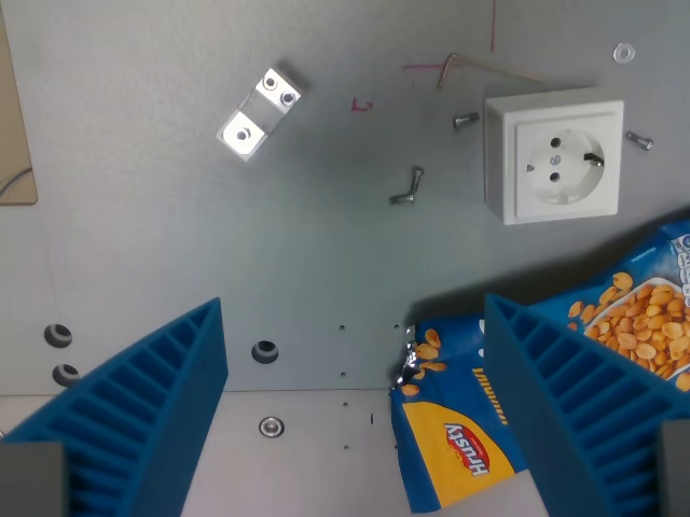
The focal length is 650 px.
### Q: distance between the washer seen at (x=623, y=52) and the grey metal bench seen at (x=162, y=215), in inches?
11.7

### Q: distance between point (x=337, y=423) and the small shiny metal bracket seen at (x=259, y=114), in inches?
9.4

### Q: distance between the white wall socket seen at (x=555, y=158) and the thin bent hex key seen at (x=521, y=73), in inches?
2.4

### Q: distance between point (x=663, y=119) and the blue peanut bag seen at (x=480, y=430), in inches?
9.0

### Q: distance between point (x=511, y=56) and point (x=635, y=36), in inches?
2.8

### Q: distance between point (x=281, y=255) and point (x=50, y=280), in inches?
6.1

